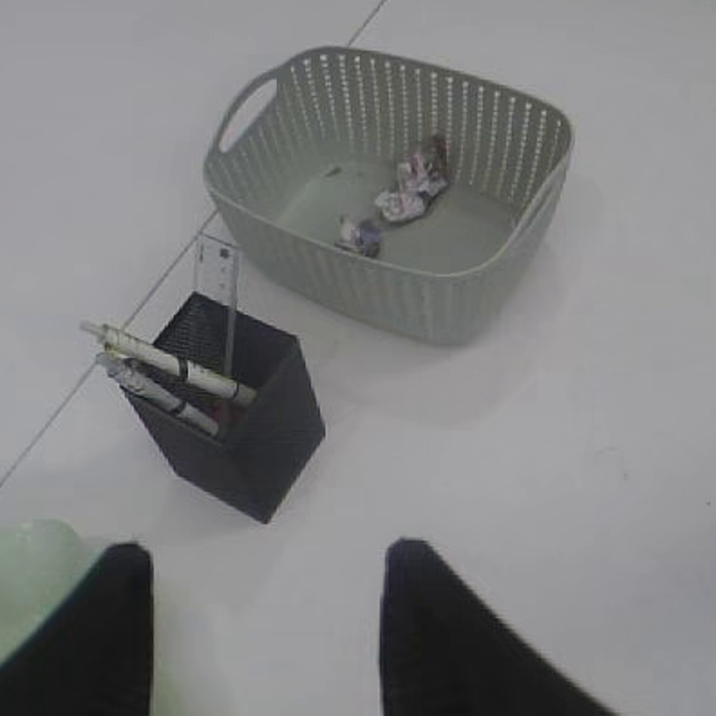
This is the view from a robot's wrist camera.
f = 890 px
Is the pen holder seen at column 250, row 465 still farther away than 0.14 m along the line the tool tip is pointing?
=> yes
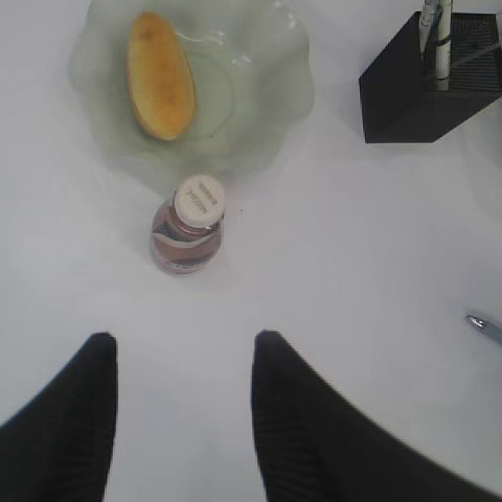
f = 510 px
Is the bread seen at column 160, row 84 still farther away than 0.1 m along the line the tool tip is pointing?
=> yes
